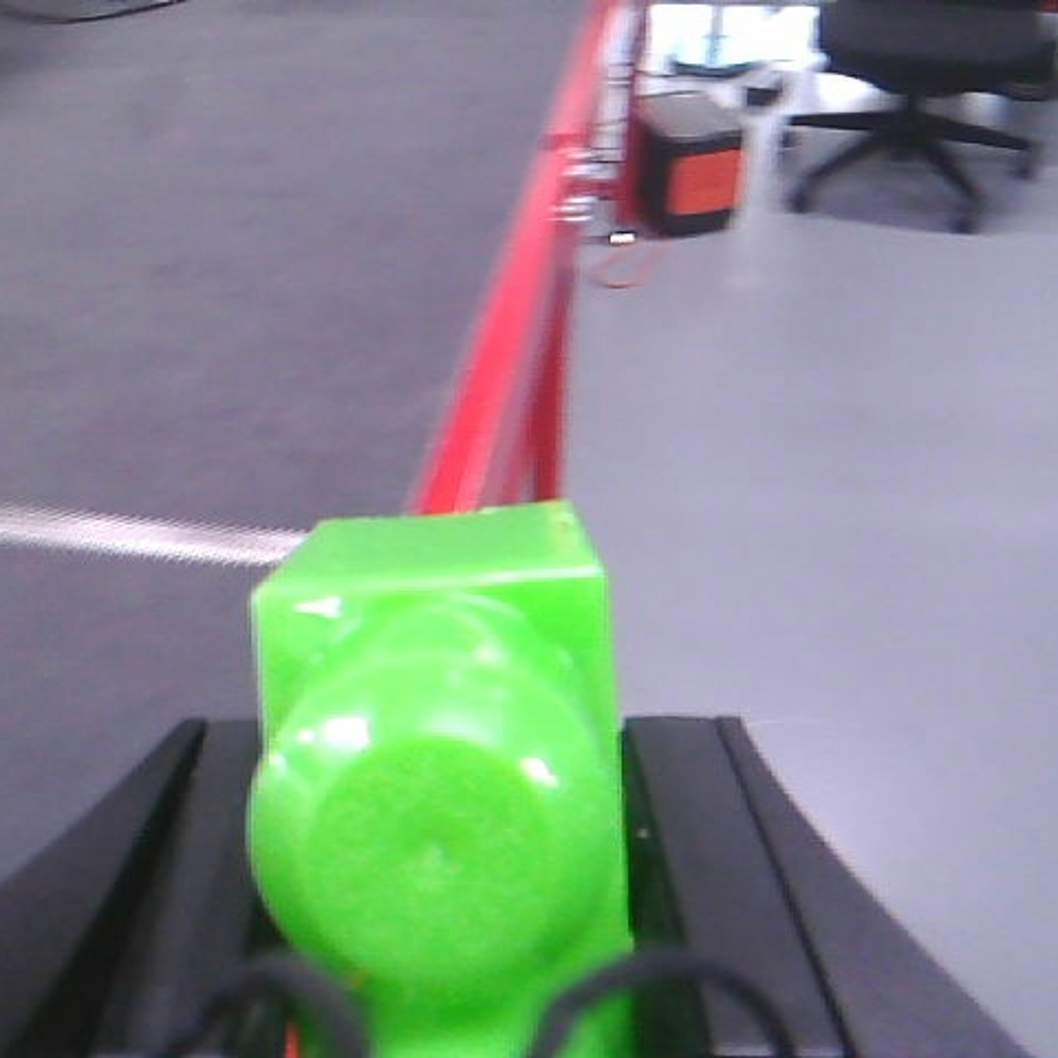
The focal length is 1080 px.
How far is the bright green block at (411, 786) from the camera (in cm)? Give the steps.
Real span ≈ 3.1 cm
Endpoints: (251, 796), (619, 775)
Span in the image = √((619 - 251)² + (796 - 775)²) = 369 px
Distance from the camera = focal length · real span / span in the image = 1080 · 3.1 / 369 = 9.1 cm
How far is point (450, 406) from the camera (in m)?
0.650
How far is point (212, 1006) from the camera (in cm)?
8.2
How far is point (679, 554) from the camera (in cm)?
177.6
